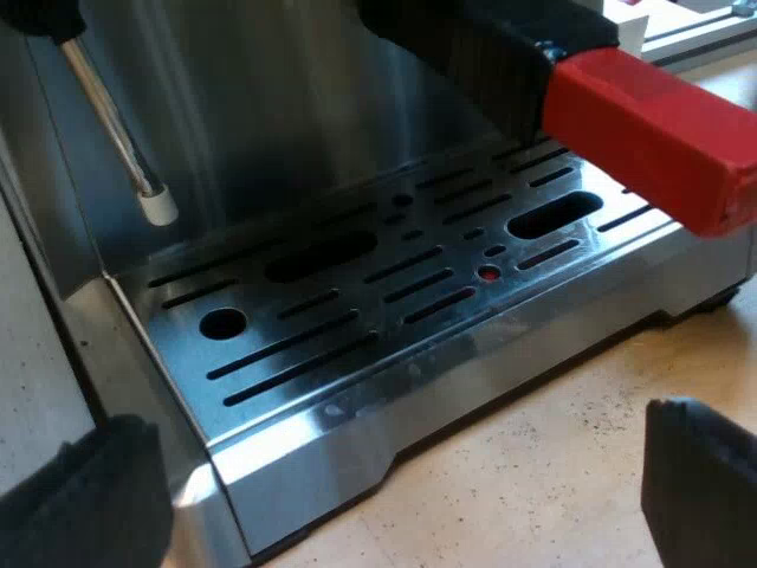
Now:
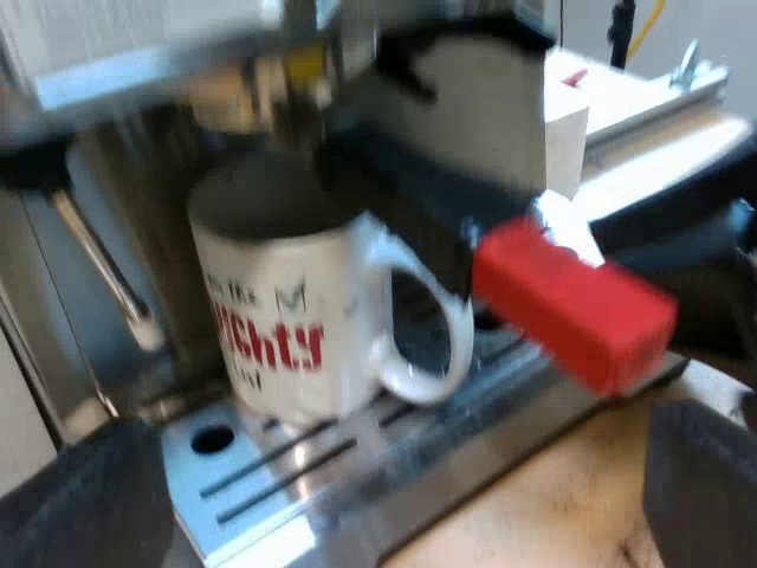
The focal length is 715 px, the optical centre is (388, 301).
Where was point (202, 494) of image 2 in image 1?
[210, 376]
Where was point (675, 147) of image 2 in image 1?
[731, 72]
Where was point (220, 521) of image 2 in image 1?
[227, 403]
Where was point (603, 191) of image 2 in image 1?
hidden
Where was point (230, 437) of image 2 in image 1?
[242, 324]
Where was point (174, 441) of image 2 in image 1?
[180, 325]
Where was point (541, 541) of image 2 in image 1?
[569, 458]
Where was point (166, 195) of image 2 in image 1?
[184, 50]
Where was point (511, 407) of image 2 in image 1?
[548, 314]
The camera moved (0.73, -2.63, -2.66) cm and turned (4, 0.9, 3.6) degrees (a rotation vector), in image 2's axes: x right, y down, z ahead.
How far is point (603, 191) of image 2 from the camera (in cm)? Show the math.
Same point in image 1: hidden, so can't triangulate
Depth by eye ≈ 57.2 cm
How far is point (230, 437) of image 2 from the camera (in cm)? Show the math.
Same point in image 1: (242, 324)
Lens distortion: small
Corrected for the turn = (242, 324) rotated by (-4, -0.9, -3.6) degrees = (233, 384)
Parallax in y = 384 - 437 = -53 px
Pixels from centre = 384 - 301 = 83 px
Depth = (focal length * move down - pixels from centre * move ahead) / parallax = (715 * (-2.63) - 83 * (-2.66)) / (-53) = (-1880.45 - (-220.78)) / (-53) = -1659.67 / (-53) = 31.3 cm
